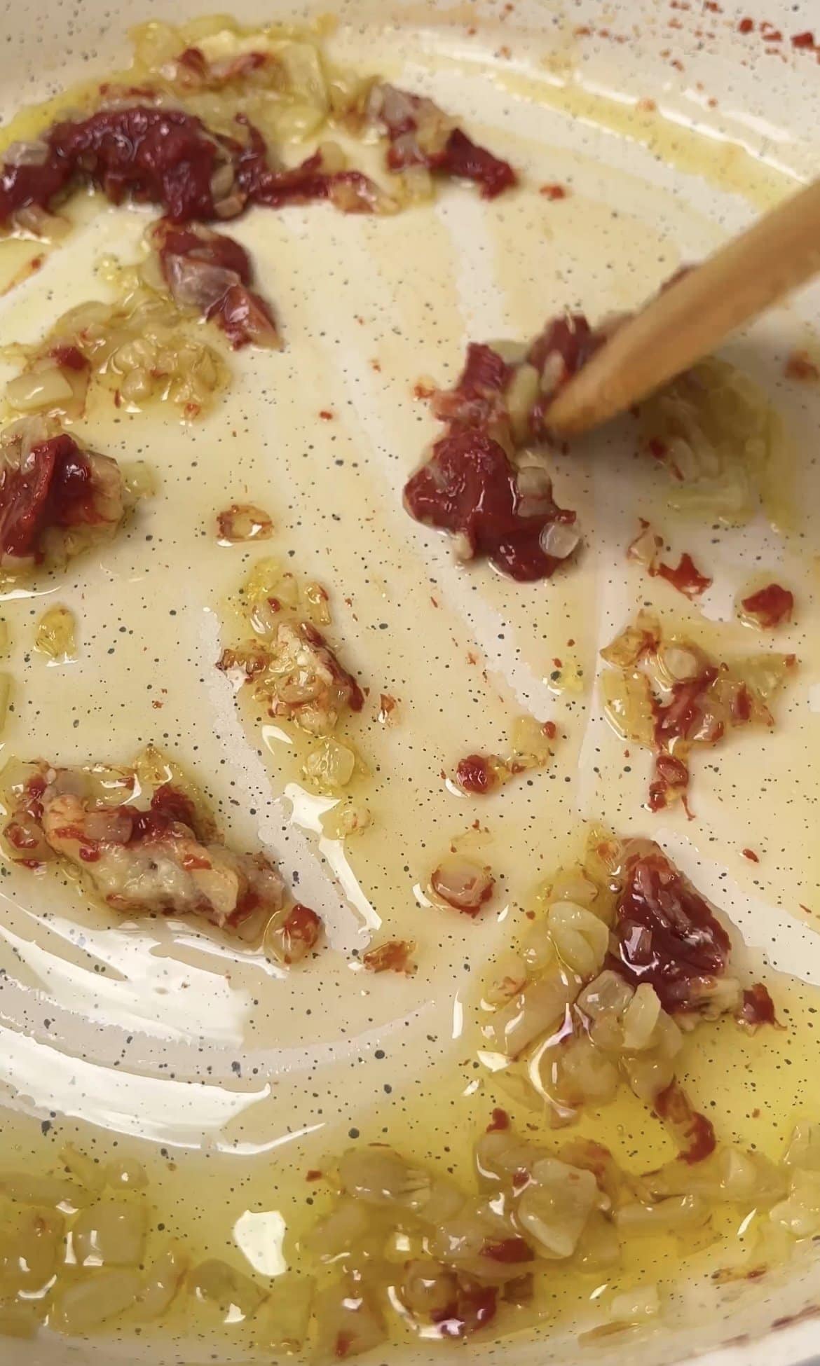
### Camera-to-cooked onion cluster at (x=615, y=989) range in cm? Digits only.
19.2

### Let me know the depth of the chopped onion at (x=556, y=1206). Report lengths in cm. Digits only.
18.2

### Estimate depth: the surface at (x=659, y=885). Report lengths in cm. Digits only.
19.7

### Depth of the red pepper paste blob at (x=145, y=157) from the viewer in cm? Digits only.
23.8

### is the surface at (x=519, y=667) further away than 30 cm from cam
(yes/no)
No

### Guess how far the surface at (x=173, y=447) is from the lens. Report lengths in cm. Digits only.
22.5

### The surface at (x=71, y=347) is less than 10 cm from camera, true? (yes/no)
No

